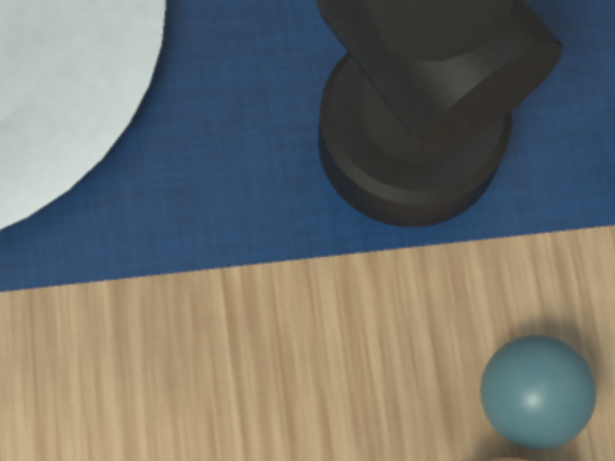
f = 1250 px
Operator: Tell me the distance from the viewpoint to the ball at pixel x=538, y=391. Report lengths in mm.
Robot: 444 mm
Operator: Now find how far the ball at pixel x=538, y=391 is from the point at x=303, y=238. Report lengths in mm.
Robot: 117 mm
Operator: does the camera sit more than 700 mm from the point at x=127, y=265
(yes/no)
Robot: No
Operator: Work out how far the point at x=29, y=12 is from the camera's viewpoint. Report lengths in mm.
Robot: 530 mm
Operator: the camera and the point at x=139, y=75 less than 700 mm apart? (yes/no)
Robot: Yes
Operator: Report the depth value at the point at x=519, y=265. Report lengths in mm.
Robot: 503 mm
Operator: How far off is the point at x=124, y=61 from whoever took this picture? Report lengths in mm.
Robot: 514 mm
